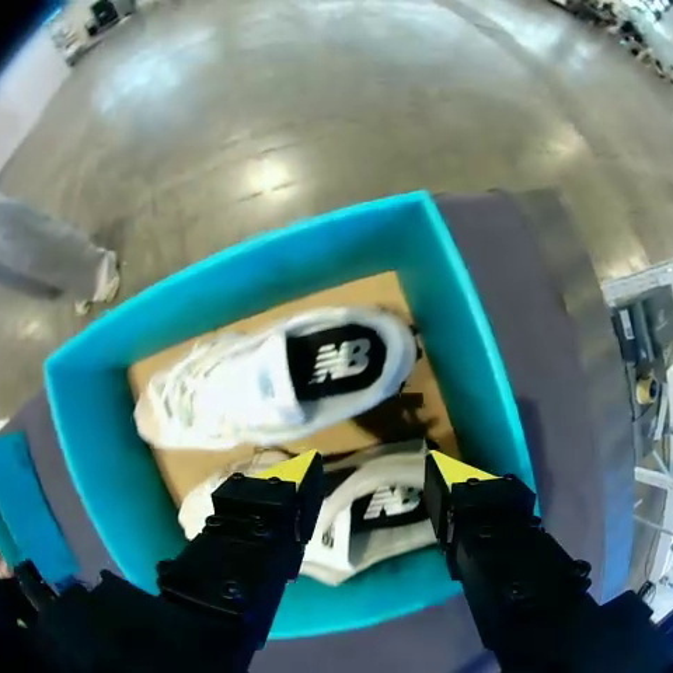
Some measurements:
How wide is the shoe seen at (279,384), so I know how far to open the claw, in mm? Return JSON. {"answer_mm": 79}
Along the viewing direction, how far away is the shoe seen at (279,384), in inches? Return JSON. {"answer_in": 7.1}
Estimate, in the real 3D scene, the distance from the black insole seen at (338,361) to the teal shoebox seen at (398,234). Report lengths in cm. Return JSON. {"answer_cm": 11.7}
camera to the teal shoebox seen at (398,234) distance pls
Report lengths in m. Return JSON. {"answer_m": 0.227}
